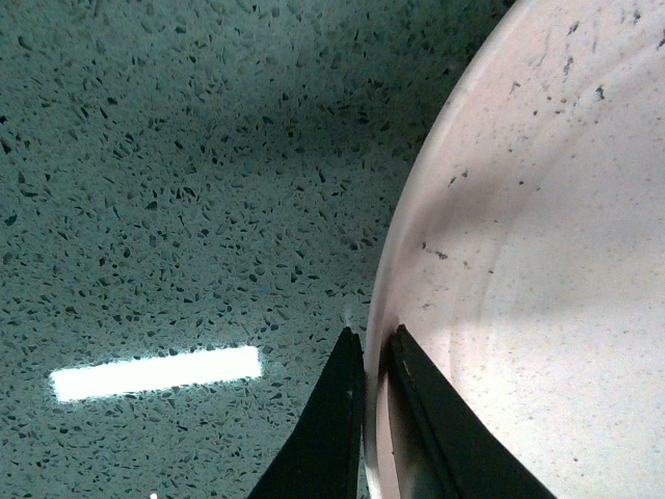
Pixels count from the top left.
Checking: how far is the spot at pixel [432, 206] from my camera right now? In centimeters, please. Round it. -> 10 cm.
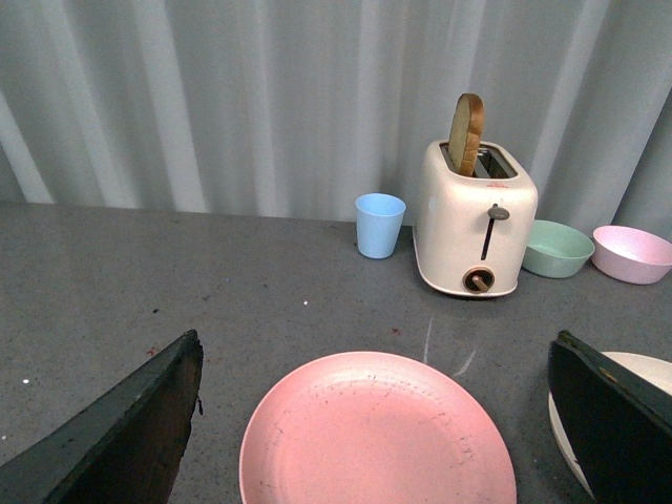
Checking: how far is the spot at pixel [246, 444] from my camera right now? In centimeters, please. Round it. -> 35 cm.
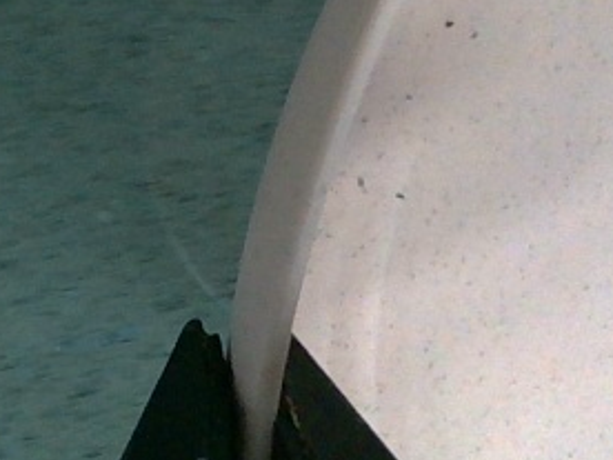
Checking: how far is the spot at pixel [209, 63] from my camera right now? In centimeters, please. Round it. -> 25 cm.
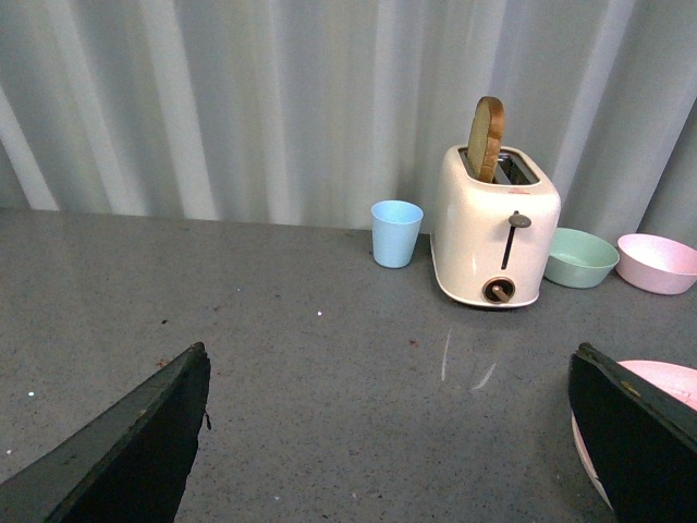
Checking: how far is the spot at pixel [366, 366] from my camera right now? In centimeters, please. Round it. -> 49 cm.
